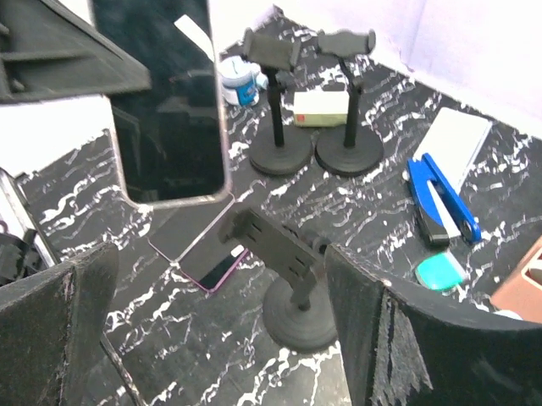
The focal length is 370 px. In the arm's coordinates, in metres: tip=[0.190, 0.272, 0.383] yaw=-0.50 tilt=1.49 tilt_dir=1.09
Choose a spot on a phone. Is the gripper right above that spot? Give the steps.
Phone: pixel (170, 145)
Spot straight below the gripper: (286, 393)
Offset right in the image ≈ -0.044 m
Offset up in the image ≈ 0.103 m
Image right, in the arm's axes = (cos(yaw), sin(yaw)) = (cos(-0.50), sin(-0.50)) = (0.878, -0.479)
Image up, in the arm's axes = (-sin(yaw), cos(yaw)) = (0.479, 0.878)
Move = offset right × image right + offset up × image up = -0.044 × (0.878, -0.479) + 0.103 × (0.479, 0.878) = (0.011, 0.112) m
New position = tip + move = (0.190, 0.272) + (0.011, 0.112) = (0.201, 0.384) m
Length of the move = √(0.011² + 0.112²) = 0.113 m
Lined up (within 0.02 m)? 0.113 ≥ 0.02, so no
